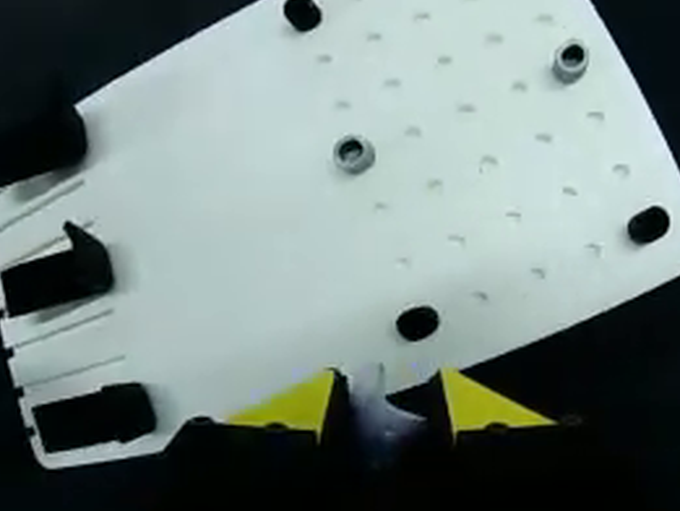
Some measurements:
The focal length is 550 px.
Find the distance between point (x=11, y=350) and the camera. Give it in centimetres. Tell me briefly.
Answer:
The z-distance from the camera to point (x=11, y=350) is 24.2 cm.
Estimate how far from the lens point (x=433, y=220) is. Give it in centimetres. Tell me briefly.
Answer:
The z-distance from the camera to point (x=433, y=220) is 18.2 cm.
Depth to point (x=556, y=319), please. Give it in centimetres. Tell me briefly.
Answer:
The camera is separated from point (x=556, y=319) by 16.9 cm.
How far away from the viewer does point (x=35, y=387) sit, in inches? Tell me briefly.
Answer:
The z-distance from the camera to point (x=35, y=387) is 9.2 in.
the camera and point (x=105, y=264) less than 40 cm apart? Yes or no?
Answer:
yes
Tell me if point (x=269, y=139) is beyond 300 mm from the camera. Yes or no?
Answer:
no
